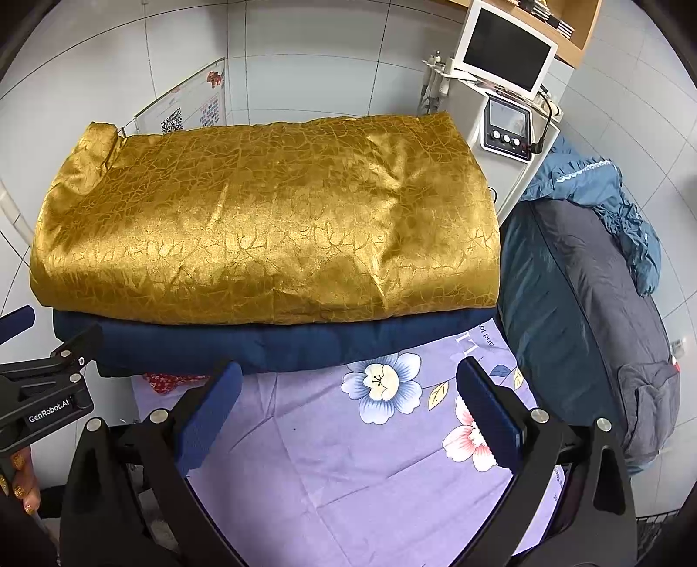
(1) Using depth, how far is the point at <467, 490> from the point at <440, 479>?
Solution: about 0.064 m
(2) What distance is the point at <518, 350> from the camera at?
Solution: about 1.012 m
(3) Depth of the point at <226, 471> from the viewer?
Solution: about 0.327 m
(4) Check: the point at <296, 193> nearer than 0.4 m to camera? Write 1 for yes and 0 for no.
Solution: 1
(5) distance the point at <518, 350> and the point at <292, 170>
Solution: about 1.209 m
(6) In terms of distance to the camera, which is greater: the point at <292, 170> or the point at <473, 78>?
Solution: the point at <473, 78>
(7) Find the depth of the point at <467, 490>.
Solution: about 0.340 m
